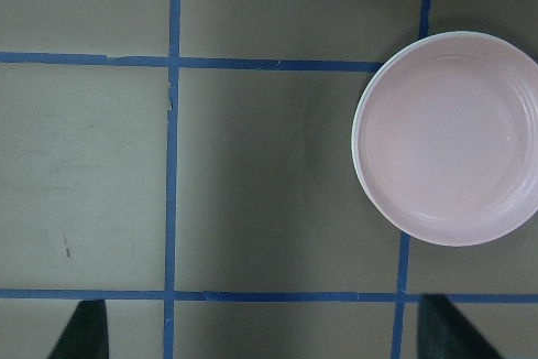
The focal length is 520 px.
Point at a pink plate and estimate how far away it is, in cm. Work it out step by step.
Location: (460, 133)
Opposite edges: (383, 214), (535, 62)
Size in pixels = √((535 − 383)² + (214 − 62)²) = 215 px
Real size ≈ 20.1 cm
Distance from the camera = focal length × real size ÷ size in pixels = 520 × 20.1 ÷ 215 = 48.6 cm
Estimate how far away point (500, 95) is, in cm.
50.0
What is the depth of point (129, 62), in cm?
49.7
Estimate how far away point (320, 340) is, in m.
0.55
